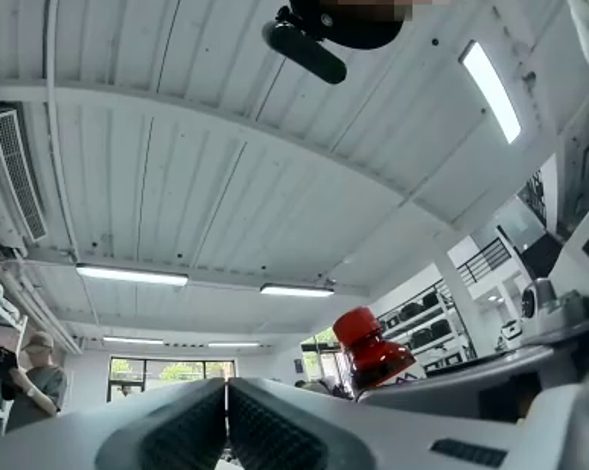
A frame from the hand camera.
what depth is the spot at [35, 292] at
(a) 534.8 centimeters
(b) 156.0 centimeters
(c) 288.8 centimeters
(b) 156.0 centimeters
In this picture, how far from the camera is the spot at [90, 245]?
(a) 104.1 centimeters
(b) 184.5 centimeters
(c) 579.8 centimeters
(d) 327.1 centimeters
(b) 184.5 centimeters
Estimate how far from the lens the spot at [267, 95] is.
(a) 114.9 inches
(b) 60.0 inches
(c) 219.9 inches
(b) 60.0 inches
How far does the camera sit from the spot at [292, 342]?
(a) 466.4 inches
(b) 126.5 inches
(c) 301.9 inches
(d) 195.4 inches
(d) 195.4 inches
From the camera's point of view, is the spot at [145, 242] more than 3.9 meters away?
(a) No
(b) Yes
(a) No
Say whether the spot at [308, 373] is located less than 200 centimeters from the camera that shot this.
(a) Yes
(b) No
(b) No
